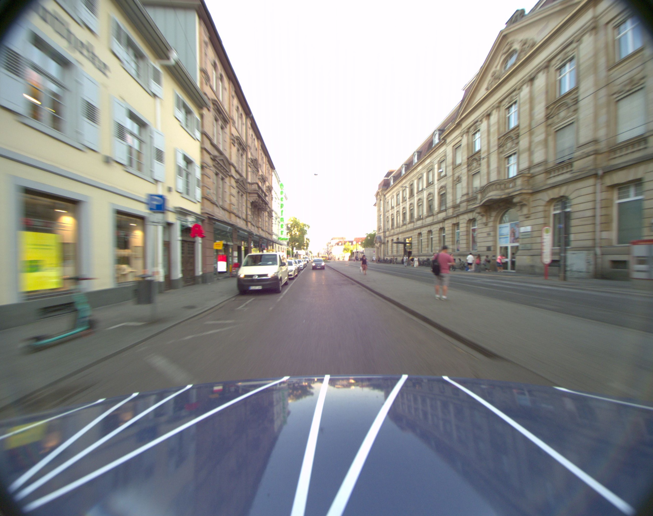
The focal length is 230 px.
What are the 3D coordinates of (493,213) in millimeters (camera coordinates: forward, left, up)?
(21364, -15475, 4412)

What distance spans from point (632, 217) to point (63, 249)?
25.2 metres

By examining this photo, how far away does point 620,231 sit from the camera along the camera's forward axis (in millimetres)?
13154

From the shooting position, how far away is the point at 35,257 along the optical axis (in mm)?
5657

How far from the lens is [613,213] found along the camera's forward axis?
13324 mm

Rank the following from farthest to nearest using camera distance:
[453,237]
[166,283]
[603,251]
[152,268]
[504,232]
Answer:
[453,237]
[504,232]
[603,251]
[166,283]
[152,268]

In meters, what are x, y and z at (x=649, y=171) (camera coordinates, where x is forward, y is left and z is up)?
(11.58, -16.22, 4.49)

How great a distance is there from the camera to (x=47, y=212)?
666 centimetres

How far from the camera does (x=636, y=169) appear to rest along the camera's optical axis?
12004mm

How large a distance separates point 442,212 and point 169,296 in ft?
106

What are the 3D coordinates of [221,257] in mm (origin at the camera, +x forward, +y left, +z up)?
(16708, 7728, 212)

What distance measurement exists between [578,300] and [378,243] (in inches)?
2018

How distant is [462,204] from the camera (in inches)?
1022

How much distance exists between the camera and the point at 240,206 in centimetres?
2002

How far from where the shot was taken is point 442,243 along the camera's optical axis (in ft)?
106

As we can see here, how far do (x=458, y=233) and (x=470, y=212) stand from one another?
3.96 meters

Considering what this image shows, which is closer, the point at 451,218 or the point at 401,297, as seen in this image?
the point at 401,297

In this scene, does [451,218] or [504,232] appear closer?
[504,232]

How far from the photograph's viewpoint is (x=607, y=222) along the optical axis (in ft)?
44.0

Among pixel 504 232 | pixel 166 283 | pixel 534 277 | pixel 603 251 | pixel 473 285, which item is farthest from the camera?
pixel 504 232

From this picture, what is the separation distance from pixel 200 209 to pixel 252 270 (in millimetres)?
5885

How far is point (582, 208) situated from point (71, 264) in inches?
964

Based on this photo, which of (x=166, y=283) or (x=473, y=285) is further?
(x=473, y=285)
